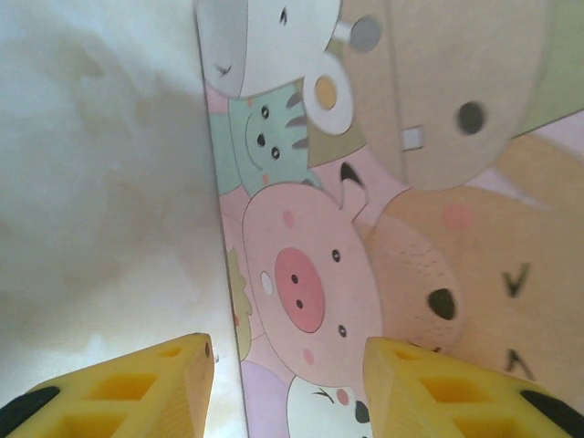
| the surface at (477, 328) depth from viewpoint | 8 centimetres. |
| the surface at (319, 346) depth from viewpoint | 11 centimetres. |
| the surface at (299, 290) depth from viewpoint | 12 centimetres. |
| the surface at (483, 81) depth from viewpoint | 7 centimetres. |
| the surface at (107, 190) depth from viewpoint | 11 centimetres. |
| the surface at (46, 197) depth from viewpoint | 10 centimetres. |
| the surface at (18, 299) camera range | 10 centimetres. |
